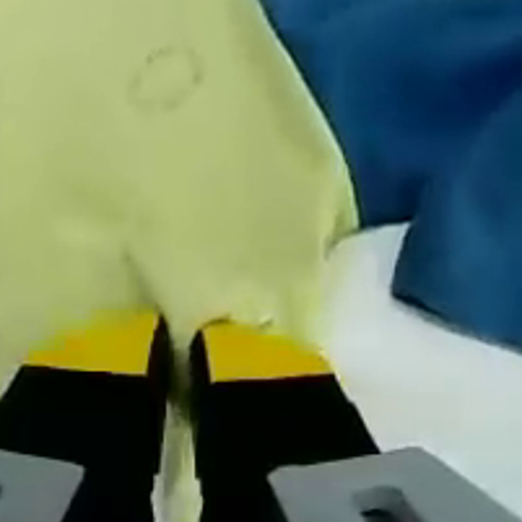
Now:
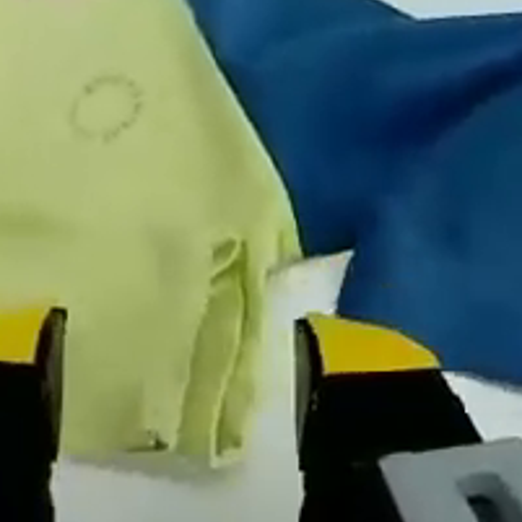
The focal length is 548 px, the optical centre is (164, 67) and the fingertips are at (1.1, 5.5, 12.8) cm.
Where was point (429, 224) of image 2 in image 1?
[485, 197]
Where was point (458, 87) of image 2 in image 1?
[516, 56]
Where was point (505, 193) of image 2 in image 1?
out of view
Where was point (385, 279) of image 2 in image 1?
[441, 251]
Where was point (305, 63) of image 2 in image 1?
[364, 32]
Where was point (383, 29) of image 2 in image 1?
out of view
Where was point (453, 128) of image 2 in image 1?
[510, 99]
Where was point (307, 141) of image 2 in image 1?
[367, 112]
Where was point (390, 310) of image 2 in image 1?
[445, 282]
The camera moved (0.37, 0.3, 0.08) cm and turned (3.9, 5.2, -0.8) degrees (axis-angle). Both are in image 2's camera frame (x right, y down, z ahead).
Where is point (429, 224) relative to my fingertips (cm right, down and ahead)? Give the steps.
Same point in image 1: (485, 197)
Lens distortion: significant, but it mostly cancels in the depth
Without the rotation = (485, 197) rotated by (-3.9, -5.2, 0.8) degrees = (425, 234)
Shift in y = 234 − 224 = 10 px
Pixels from centre = 234 − 67 = 167 px
Depth = (focal length × move down − pixels from centre × move ahead) ÷ shift = (548 × 0.3 − 167 × 0.08) ÷ 10 = (164.4 − 13.36) ÷ 10 = 151.04 ÷ 10 = 15.1 cm
Right of the camera ≈ 8.2 cm
Down from the camera ≈ 4.9 cm
Offset = (right, down, depth) − fingertips = (8.2, 4.9, 15.1) − (1.1, 5.5, 12.8) = (7.1, -0.6, 2.3) cm
Between the fingers? no
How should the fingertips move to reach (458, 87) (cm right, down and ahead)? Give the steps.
Same point in image 1: (516, 56)
Lens distortion: too large to triangulate
Estimated depth ≈ 16.6 cm
Right of the camera ≈ 9.9 cm
Down from the camera ≈ 0.7 cm
Offset = (right, down, depth) − fingertips = (9.9, 0.7, 16.6) − (1.1, 5.5, 12.8) = (8.8, -4.8, 3.8) cm
Between the fingers? no
